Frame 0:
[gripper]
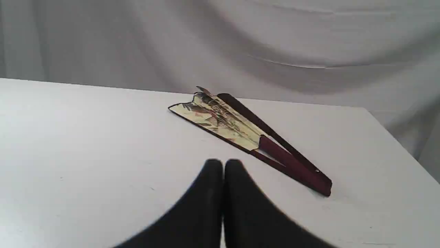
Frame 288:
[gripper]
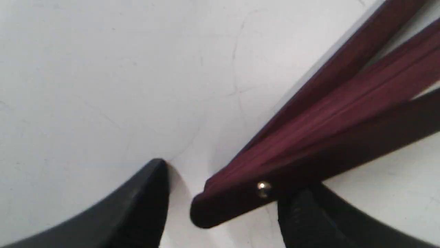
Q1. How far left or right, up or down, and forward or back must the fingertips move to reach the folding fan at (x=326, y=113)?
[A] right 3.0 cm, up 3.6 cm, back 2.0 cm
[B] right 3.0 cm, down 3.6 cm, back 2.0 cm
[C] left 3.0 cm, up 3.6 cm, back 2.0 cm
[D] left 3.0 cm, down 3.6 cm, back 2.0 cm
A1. A

